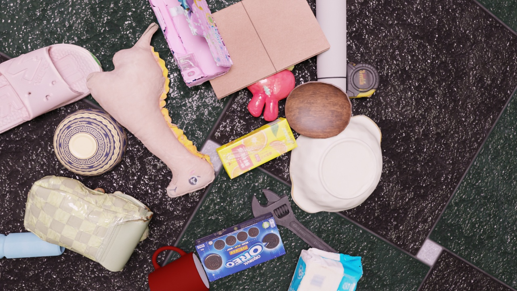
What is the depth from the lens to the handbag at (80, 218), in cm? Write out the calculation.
Opposite edges: (31, 186), (145, 238)
Physical size parallel to the image plane ≈ 19.9 cm
Size in the image = √((145 - 31)² + (238 - 186)²) = 125 px
Focal length ≈ 370 px
Distance from the camera = focal length × physical size / size in the image = 370 × 19.9 / 125 = 58.9 cm
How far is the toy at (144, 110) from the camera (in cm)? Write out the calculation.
Opposite edges: (120, 50), (177, 197)
Physical size parallel to the image plane ≈ 26.3 cm
Size in the image = √((177 - 120)² + (197 - 50)²) = 158 px
Distance from the camera = focal length × physical size / size in the image = 370 × 26.3 / 158 = 61.6 cm
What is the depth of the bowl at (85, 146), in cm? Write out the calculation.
Opposite edges: (53, 142), (127, 142)
Physical size parallel to the image plane ≈ 12.0 cm
Size in the image = 127 - 53 = 74 px
Distance from the camera = focal length × physical size / size in the image = 370 × 12.0 / 74 = 60.0 cm
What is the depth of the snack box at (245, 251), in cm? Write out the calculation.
Opposite edges: (201, 261), (279, 231)
Physical size parallel to the image plane ≈ 15.2 cm
Size in the image = √((279 - 201)² + (261 - 231)²) = 84 px
Distance from the camera = focal length × physical size / size in the image = 370 × 15.2 / 84 = 67.0 cm
